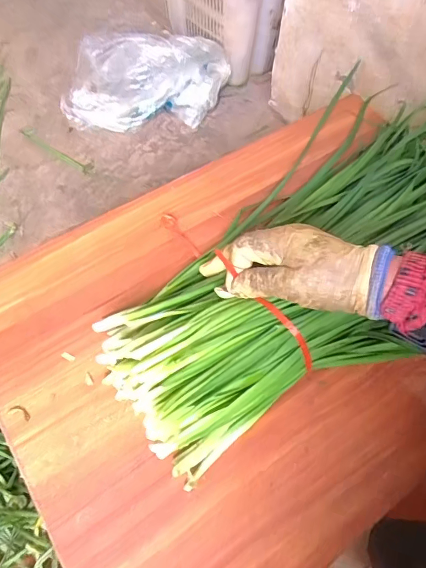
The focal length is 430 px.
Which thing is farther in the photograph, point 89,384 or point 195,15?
point 195,15

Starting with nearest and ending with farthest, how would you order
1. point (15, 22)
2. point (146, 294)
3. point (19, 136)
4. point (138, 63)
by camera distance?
point (146, 294), point (138, 63), point (19, 136), point (15, 22)

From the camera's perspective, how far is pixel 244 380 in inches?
12.65

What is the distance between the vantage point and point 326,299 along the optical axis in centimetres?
31.9

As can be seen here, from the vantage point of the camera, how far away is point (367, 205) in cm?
44.0

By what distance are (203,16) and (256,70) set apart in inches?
6.95

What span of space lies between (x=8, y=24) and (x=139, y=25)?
1.162ft

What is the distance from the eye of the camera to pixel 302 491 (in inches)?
13.84

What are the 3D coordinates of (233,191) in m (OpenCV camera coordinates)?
(0.024, -0.107, 0.495)

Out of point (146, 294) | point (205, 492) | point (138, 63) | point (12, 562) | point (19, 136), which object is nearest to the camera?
point (205, 492)

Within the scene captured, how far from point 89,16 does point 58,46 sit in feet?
0.513

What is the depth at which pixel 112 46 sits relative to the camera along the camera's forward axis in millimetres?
877

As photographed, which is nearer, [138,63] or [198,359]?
[198,359]

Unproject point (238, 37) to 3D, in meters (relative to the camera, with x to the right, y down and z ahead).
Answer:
(0.056, -0.542, 0.939)

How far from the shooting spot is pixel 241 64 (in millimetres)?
1011

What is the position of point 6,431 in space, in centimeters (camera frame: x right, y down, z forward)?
(-17.7, 12.6, 36.7)

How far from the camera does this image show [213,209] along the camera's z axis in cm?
47.9

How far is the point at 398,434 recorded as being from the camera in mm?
376

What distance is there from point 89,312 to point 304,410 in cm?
22.4

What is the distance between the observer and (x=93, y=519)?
0.338 m

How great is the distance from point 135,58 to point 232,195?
56.5 cm

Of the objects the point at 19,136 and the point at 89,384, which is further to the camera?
the point at 19,136
